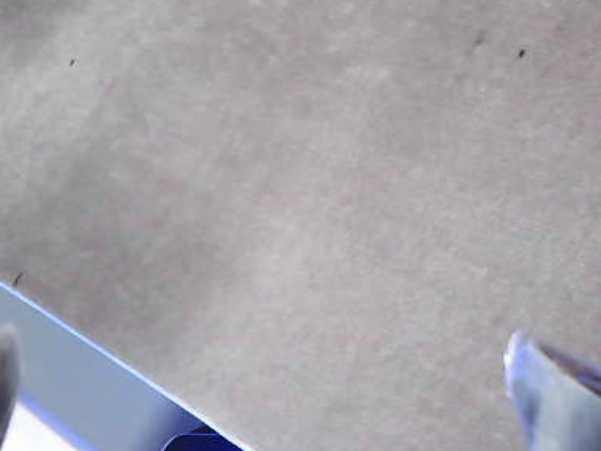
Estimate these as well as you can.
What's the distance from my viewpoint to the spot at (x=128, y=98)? Looking through the camera, the spot at (x=128, y=98) is about 0.466 metres away.
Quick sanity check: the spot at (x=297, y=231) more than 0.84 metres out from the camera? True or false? false
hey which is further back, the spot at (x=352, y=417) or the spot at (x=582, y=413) As for the spot at (x=352, y=417) and the spot at (x=582, y=413), the farther away is the spot at (x=352, y=417).
